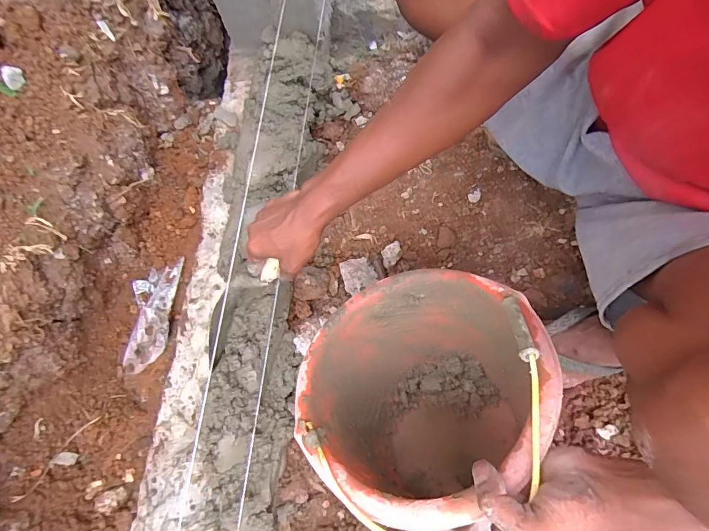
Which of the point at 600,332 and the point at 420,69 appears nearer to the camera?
the point at 420,69

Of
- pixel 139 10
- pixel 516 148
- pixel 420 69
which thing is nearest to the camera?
pixel 420 69

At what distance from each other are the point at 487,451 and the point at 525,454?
0.701 ft

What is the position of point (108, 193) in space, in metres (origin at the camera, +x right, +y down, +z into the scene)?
(-0.391, -0.114, 0.633)

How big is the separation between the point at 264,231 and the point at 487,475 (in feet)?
1.095

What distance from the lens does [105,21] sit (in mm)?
616

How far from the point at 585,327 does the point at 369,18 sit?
73.0 cm

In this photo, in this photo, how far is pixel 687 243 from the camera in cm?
25.9

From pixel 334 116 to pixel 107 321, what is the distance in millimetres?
527

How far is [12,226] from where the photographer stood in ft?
1.772

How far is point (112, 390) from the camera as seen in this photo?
631 millimetres

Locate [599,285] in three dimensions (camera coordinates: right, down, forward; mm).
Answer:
(218, 17, 359)

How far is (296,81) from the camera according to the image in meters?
0.705

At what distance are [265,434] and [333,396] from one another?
161 mm

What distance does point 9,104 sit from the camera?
1.858 feet

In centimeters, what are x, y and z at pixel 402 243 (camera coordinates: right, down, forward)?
(8.1, -3.8, 68.1)

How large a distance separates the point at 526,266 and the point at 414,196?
0.713 feet

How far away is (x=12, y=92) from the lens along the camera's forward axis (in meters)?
0.567

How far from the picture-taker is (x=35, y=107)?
0.575 metres

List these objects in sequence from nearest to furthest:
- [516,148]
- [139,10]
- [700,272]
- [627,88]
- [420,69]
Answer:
[700,272]
[627,88]
[420,69]
[516,148]
[139,10]

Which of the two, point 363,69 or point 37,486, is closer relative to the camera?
point 37,486

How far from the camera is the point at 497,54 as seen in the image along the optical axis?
1.051ft

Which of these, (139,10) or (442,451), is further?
(139,10)
